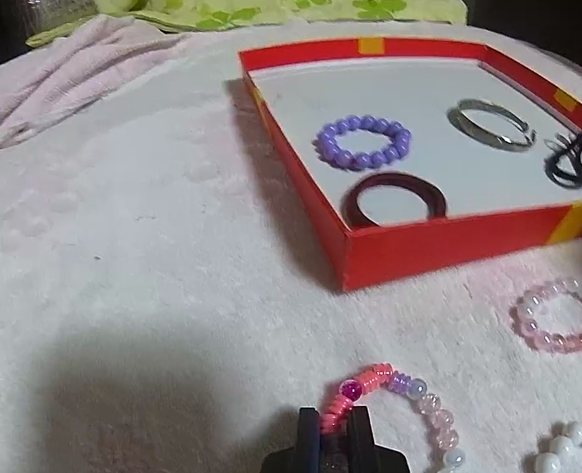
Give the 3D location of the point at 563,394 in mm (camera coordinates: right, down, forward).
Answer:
(106, 57, 114)

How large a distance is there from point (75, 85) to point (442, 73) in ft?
1.397

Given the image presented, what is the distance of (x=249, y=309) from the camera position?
0.518ft

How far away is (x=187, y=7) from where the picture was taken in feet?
2.094

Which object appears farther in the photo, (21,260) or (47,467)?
(21,260)

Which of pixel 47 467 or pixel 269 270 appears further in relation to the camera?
pixel 269 270

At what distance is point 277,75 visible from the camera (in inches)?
12.89

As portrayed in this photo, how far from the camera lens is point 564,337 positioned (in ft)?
0.424

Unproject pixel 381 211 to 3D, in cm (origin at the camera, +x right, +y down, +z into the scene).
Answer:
(4.3, -1.3, 18.2)

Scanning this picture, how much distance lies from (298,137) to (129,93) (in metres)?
0.268

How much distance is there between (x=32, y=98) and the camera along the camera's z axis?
40.0 cm

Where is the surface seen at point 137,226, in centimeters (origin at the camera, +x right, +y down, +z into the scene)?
(-8.5, -0.9, 20.7)

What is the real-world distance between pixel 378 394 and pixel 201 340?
72mm

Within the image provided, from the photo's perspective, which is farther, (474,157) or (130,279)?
(474,157)

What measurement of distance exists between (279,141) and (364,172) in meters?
0.049

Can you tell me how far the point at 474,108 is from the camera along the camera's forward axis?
27.0cm

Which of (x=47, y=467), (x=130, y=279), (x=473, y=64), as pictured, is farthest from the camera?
(x=473, y=64)

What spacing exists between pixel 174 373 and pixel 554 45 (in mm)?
1079

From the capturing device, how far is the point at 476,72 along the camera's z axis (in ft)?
1.136

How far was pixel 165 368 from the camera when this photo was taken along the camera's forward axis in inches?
5.52

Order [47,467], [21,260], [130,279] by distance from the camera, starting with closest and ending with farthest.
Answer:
[47,467], [130,279], [21,260]

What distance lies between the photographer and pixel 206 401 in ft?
0.424

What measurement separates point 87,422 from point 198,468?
51 mm
